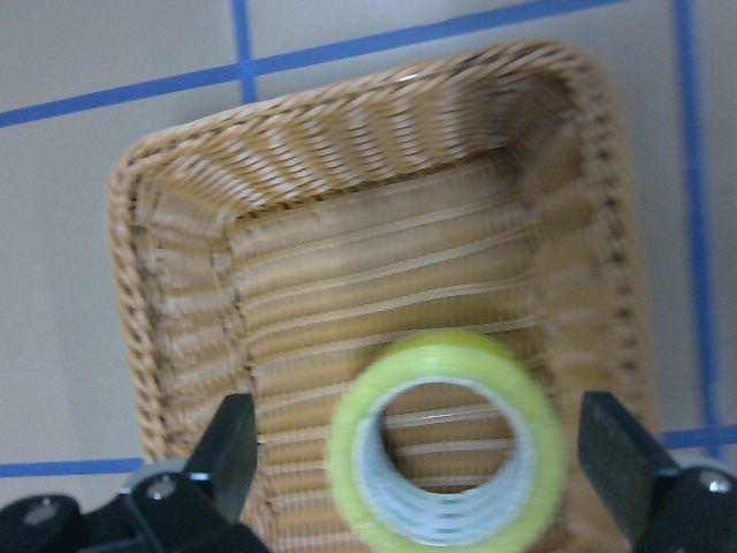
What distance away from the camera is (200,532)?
87 mm

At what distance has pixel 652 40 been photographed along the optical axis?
28.1 centimetres

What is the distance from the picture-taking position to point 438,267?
0.992 feet

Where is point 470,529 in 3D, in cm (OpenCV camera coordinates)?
(4.8, 12.2, 26.1)

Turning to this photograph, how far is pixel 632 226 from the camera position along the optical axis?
22.4 centimetres

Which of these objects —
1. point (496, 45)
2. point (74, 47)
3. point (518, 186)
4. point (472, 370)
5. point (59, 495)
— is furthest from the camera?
point (74, 47)

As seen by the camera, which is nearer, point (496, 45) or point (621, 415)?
point (621, 415)

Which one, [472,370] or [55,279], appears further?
[55,279]

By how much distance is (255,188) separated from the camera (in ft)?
0.97

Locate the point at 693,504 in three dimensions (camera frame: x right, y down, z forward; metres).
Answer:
(0.057, 0.040, 0.095)

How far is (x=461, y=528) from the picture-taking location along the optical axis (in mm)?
264

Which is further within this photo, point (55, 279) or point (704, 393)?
point (55, 279)

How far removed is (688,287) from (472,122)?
0.14m

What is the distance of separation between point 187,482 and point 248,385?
0.23 m

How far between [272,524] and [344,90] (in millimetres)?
246

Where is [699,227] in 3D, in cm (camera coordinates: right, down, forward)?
(17.4, -2.7, 28.2)

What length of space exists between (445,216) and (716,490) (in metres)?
0.22

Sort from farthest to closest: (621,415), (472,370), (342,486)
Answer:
(342,486)
(472,370)
(621,415)

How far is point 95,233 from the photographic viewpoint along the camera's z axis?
34.5 cm

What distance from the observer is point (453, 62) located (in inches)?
8.87

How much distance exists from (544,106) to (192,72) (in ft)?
0.70

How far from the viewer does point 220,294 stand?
0.32m

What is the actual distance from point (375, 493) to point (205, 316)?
135mm
